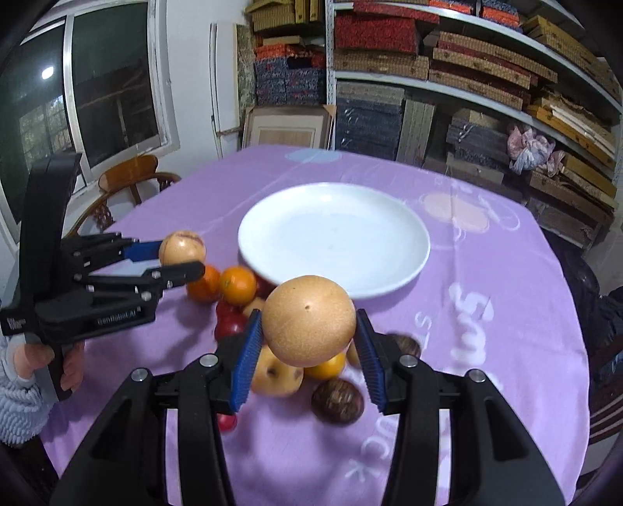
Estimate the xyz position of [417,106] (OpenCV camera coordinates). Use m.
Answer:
(0.597, -0.818, 1.012)

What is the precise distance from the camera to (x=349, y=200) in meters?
0.406

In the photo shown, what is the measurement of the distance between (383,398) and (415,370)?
0.56 inches

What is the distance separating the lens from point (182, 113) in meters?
1.106

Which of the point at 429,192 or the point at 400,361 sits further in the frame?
the point at 429,192

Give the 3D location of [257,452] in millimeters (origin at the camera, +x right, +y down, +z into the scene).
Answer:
(-41, 161, 144)

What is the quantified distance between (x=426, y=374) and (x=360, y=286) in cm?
20.5

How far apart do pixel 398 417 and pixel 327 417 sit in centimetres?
6.5

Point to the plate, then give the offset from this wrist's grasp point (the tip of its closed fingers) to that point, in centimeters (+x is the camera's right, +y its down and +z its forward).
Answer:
(335,238), offset (3.9, -6.3, 21.3)

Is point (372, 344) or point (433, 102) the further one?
point (433, 102)

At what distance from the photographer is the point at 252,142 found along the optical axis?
4.924 feet

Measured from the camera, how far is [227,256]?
330 millimetres

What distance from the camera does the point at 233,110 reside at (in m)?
1.393

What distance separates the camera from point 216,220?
1.322 ft

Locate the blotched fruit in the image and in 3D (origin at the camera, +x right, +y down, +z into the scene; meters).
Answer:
[182, 248], at (-0.104, -0.007, 0.179)

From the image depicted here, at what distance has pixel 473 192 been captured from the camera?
51.0 centimetres

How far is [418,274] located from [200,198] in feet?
1.472

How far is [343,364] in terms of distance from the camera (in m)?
0.187

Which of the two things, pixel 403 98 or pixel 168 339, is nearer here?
pixel 168 339
